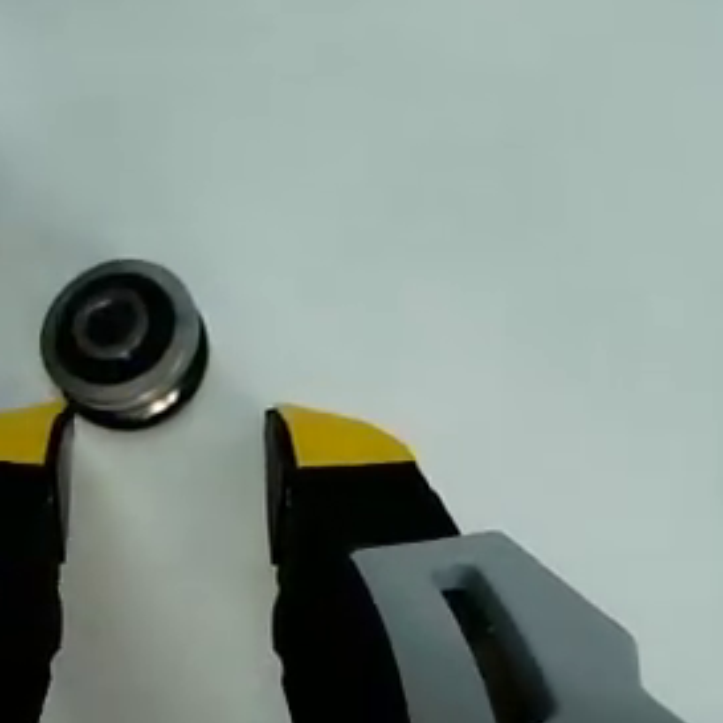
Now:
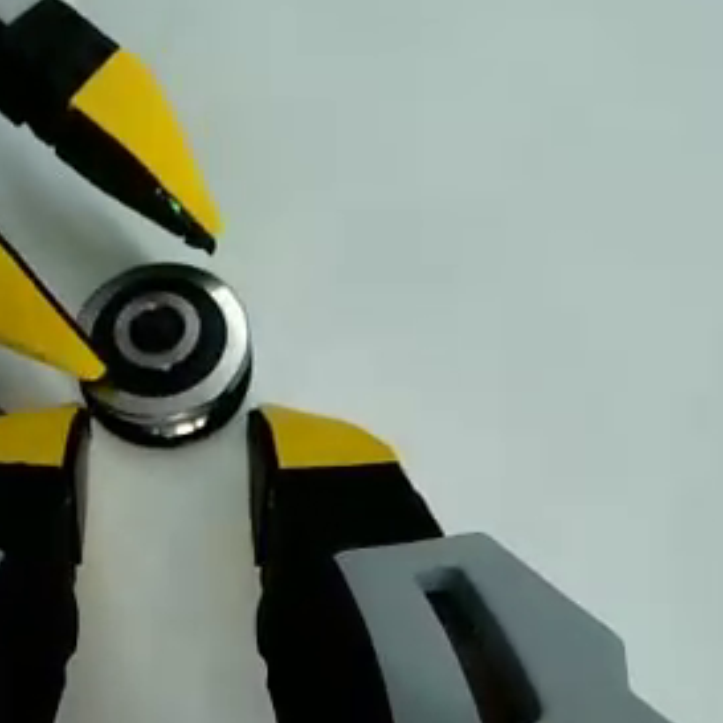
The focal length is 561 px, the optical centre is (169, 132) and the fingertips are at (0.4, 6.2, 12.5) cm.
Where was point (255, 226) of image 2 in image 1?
[206, 209]
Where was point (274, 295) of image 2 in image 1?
[229, 272]
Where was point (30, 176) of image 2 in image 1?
out of view
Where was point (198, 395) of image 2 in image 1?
[157, 376]
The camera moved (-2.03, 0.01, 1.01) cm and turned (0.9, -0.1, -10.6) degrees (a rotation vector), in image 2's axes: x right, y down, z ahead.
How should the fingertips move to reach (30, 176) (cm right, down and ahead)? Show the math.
Same point in image 1: out of view, so can't triangulate
Estimated depth ~ 19.5 cm
Right of the camera ~ -5.0 cm
Down from the camera ~ 1.6 cm
From the fingertips = (right, down, depth) - fingertips = (-5.0, 1.6, 19.5) - (0.4, 6.2, 12.5) = (-5.4, -4.6, 7.0) cm
Between the fingers? no
